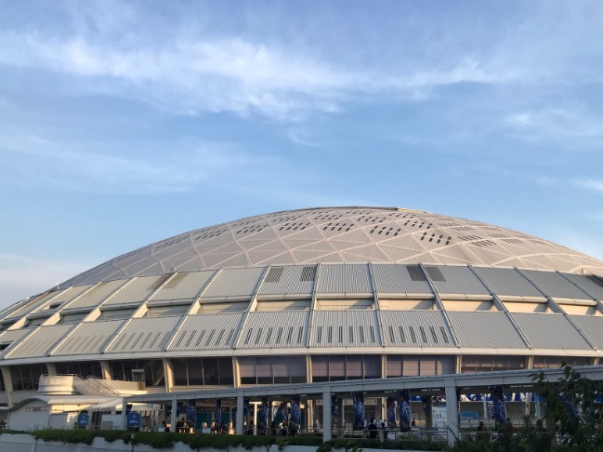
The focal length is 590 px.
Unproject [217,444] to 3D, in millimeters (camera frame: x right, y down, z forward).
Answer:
(-3812, 9965, 26948)

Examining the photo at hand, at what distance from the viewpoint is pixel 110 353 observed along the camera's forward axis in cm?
3993

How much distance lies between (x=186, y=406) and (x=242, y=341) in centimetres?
512

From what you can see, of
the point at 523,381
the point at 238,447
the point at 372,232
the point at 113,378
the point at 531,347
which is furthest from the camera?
the point at 372,232

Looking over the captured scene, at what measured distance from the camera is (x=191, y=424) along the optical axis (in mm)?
32735

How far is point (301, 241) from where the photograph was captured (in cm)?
5100

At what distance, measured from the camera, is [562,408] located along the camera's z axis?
732 centimetres

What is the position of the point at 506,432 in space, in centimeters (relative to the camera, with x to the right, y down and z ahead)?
(405, 406, 1141)

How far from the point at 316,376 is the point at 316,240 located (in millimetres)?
17057

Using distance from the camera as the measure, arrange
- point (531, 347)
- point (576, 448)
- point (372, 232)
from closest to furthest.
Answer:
point (576, 448) < point (531, 347) < point (372, 232)

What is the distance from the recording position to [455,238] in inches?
2014

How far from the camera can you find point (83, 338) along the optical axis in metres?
43.4

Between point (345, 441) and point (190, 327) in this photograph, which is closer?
point (345, 441)

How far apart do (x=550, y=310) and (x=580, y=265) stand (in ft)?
41.5

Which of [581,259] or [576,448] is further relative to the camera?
[581,259]

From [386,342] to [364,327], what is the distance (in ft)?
6.66

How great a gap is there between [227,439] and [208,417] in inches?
375

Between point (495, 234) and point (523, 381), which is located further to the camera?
point (495, 234)

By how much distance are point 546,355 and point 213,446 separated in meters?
20.9

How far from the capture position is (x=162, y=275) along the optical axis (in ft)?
165

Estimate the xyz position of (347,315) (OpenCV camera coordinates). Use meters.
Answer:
(3.06, 5.89, 38.43)

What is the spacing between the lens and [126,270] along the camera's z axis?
5593 cm

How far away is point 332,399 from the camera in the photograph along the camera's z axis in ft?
89.5
